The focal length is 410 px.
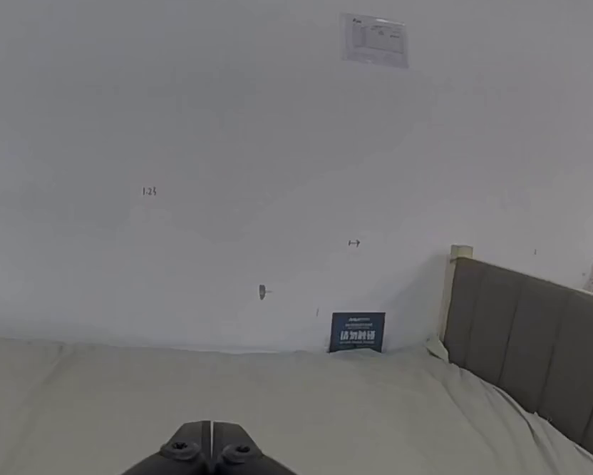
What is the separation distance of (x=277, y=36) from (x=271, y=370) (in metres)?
0.958

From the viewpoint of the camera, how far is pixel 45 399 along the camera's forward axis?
684 mm

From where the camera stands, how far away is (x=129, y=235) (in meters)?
1.096

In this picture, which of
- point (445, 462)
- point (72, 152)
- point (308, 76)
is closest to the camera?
point (445, 462)

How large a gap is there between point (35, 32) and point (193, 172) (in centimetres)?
69.4

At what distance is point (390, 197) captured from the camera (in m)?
1.250

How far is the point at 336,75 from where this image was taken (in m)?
1.182

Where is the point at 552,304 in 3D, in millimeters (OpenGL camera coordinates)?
(563, -133, -775)

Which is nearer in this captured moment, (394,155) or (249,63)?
(249,63)

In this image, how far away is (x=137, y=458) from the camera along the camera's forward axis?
57.1 cm

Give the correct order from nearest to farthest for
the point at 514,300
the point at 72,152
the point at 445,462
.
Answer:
the point at 445,462 < the point at 514,300 < the point at 72,152

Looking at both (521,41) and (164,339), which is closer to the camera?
(164,339)

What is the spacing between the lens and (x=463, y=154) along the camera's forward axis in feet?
4.239

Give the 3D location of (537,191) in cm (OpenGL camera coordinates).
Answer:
(91.4, 17.5, -137.1)

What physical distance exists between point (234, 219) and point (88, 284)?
481mm

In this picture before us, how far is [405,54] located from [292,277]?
0.803 meters

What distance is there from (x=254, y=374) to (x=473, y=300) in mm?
638

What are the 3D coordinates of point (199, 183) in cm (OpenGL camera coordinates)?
(-27.4, 15.6, -112.6)

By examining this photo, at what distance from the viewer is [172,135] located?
109.9 cm

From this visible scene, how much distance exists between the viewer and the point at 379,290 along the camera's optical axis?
4.159 ft

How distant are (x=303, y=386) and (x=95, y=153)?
2.826 feet

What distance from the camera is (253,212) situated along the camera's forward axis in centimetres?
116.6
